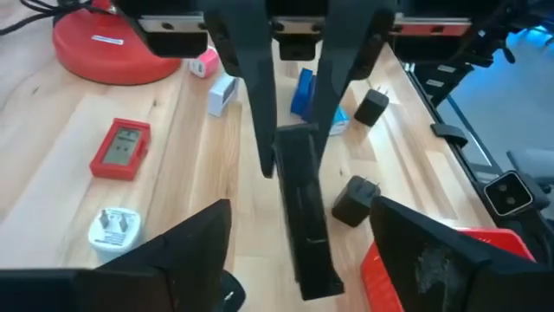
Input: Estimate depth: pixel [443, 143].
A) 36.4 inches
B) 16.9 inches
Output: B
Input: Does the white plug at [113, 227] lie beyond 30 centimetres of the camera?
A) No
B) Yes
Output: A
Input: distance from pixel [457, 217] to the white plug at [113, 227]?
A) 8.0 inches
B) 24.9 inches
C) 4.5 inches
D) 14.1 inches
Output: D
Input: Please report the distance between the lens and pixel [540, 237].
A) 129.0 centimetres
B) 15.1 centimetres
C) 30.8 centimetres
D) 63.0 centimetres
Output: C
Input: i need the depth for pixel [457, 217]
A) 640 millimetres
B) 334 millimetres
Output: B
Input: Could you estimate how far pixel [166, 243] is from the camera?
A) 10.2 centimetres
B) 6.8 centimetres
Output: B
